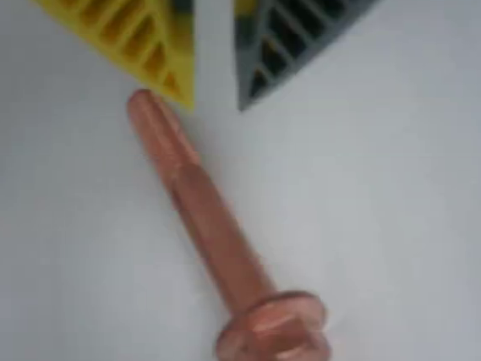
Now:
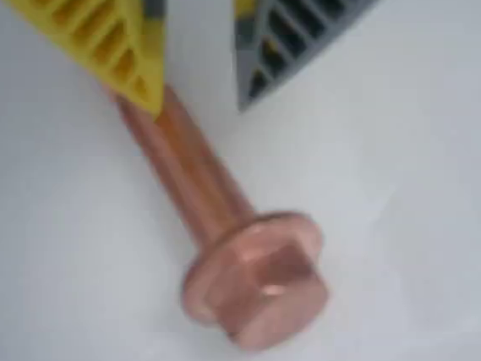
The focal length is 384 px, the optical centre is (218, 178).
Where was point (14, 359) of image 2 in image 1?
[19, 288]
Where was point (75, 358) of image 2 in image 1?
[73, 292]
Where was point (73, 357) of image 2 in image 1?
[71, 291]
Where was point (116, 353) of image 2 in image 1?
[108, 292]
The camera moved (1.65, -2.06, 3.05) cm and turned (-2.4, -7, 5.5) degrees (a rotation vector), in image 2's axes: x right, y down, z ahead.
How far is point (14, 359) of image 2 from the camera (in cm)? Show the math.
Match in image 1: (19, 288)
Lens distortion: small
Without the rotation = (19, 288) rotated by (2.4, 7, -5.5) degrees = (87, 281)
Disparity in y = 281 - 359 = -78 px
Pixels from centre = 281 - 178 = 103 px
Depth = (focal length · move down - pixels from centre · move ahead) / disparity = (384 · (-2.06) - 103 · 3.05) / (-78) = (-791.04 - 314.15) / (-78) = -1105.19 / (-78) = 14.2 cm
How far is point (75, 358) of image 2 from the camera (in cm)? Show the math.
Match in image 1: (73, 292)
Lens distortion: small
Without the rotation = (73, 292) rotated by (2.4, 7, -5.5) degrees = (136, 282)
Disparity in y = 282 - 358 = -76 px
Pixels from centre = 282 - 178 = 104 px
Depth = (focal length · move down - pixels from centre · move ahead) / disparity = (384 · (-2.06) - 104 · 3.05) / (-76) = (-791.04 - 317.2) / (-76) = -1108.24 / (-76) = 14.6 cm
